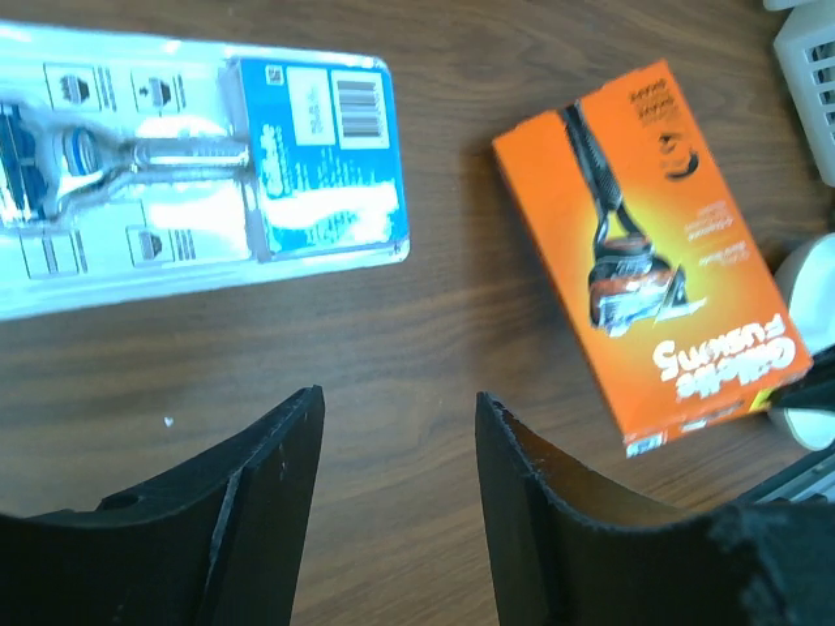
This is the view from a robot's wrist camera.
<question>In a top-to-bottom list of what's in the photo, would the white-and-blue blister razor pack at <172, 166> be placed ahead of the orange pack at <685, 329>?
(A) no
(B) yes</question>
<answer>B</answer>
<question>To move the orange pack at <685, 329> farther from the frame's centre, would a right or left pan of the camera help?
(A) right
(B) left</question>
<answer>B</answer>
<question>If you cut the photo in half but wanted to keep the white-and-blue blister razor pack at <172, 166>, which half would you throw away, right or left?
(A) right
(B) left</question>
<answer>A</answer>
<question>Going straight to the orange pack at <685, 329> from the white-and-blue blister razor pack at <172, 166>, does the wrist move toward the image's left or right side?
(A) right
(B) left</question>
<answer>A</answer>
